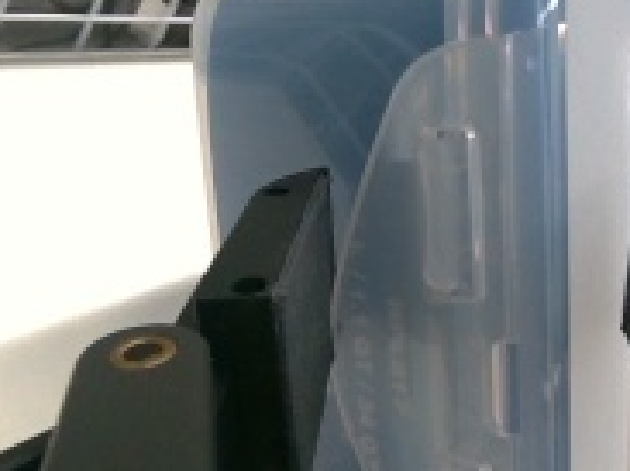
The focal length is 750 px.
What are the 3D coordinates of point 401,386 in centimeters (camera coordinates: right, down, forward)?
(1.6, 2.8, 13.5)

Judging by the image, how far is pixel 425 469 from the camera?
0.444 ft

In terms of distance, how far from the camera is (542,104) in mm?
101

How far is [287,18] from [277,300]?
0.082m

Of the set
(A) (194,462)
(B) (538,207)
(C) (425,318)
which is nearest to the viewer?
(A) (194,462)

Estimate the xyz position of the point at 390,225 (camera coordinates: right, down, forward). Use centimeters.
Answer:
(1.3, -0.2, 12.7)

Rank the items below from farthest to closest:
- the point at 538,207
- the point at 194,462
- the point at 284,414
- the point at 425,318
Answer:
1. the point at 425,318
2. the point at 538,207
3. the point at 284,414
4. the point at 194,462

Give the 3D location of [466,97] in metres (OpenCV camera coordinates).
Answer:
(0.022, -0.020, 0.107)

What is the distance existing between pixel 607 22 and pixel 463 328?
6.4 centimetres

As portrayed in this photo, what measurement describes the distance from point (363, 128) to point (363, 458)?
2.63 inches

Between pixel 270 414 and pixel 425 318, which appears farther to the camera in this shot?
pixel 425 318

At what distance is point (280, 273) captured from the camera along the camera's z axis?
86 mm

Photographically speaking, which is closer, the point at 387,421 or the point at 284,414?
the point at 284,414

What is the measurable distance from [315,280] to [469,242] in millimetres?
25

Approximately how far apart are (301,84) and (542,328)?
6.9 cm

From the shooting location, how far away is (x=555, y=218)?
10.5 cm

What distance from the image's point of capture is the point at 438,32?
11.8 centimetres

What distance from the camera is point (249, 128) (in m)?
0.162

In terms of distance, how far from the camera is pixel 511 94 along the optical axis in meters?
0.102

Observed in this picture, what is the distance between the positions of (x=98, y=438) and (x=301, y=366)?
30mm

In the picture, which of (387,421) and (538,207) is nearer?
(538,207)

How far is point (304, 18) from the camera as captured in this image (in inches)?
5.66

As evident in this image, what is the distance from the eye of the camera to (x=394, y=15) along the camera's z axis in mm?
125
